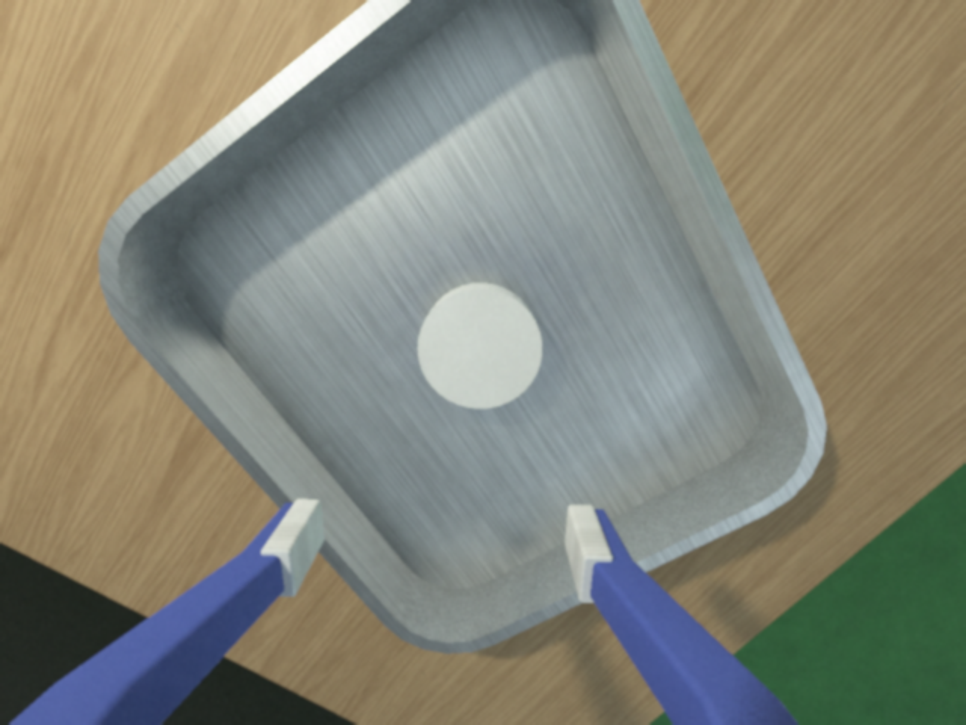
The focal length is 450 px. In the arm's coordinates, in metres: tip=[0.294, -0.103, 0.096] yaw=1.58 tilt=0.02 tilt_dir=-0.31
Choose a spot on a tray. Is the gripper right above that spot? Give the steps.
Tray: at (421, 207)
Spot straight below the gripper: (462, 400)
Gap right in the picture ≈ -0.020 m
Gap up in the picture ≈ 0.088 m
Picture right, in the arm's axes = (cos(yaw), sin(yaw)) = (cos(1.58), sin(1.58)) = (-0.009, 1.000)
Picture up, in the arm's axes = (-sin(yaw), cos(yaw)) = (-1.000, -0.009)
Move = gap right · picture right + gap up · picture up = -0.020 · (-0.009, 1.000) + 0.088 · (-1.000, -0.009) = (-0.088, -0.021) m
Goal = tip + move = (0.294, -0.103) + (-0.088, -0.021) = (0.206, -0.124) m
Length of the move = √((-0.088)² + (-0.021)²) = 0.090 m
Lined up (within 0.02 m)? 0.090 ≥ 0.02, so no
